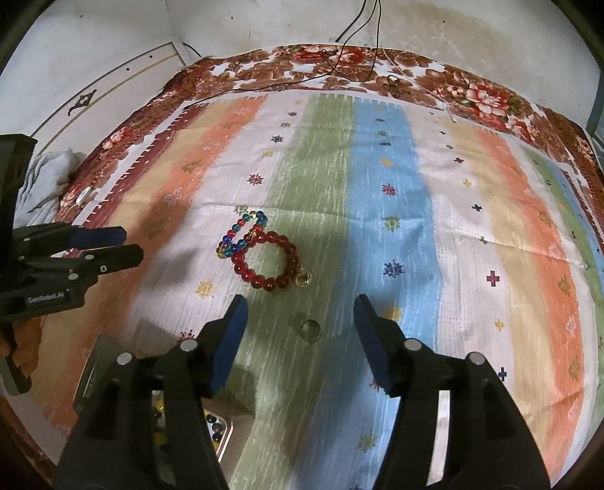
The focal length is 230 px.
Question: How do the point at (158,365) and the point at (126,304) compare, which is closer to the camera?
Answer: The point at (158,365).

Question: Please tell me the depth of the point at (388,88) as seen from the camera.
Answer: 21.4 inches.

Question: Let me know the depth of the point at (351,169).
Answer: 12.9 inches.

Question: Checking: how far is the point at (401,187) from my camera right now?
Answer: 11.7 inches.

